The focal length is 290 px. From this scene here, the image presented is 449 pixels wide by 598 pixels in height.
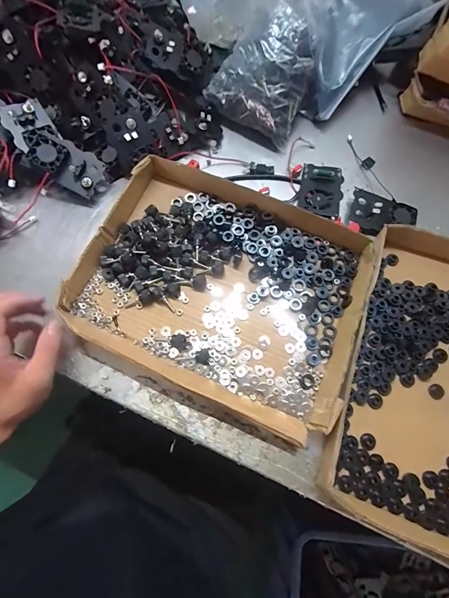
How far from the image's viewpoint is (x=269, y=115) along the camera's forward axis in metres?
0.403

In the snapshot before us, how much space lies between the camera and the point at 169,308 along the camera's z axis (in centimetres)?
35.4

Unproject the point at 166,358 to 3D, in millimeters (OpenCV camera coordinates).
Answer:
(-66, 67, 331)

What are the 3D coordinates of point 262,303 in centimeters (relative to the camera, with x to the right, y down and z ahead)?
(4.6, 0.5, 35.7)

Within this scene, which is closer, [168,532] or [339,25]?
[168,532]

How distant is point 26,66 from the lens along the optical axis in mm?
400

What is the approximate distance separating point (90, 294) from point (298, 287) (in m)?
0.254

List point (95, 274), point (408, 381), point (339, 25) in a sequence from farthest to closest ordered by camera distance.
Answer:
point (339, 25)
point (95, 274)
point (408, 381)

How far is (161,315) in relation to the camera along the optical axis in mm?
351

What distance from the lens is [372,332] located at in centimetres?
34.3

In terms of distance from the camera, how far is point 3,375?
0.263 m

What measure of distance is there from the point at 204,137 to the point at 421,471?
0.487 metres

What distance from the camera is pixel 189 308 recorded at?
0.355 m

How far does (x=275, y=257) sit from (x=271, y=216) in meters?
0.054

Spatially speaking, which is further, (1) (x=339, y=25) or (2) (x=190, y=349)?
(1) (x=339, y=25)

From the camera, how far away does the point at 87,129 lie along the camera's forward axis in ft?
1.389

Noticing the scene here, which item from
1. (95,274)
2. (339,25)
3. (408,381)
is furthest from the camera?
(339,25)

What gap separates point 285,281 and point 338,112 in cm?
32.4

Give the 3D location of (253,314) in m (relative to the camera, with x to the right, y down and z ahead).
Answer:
(0.035, 0.018, 0.354)

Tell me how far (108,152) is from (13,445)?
0.780 metres

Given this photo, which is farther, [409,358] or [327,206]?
[327,206]

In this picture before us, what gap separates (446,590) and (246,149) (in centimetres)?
104.7

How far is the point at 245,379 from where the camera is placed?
326 millimetres
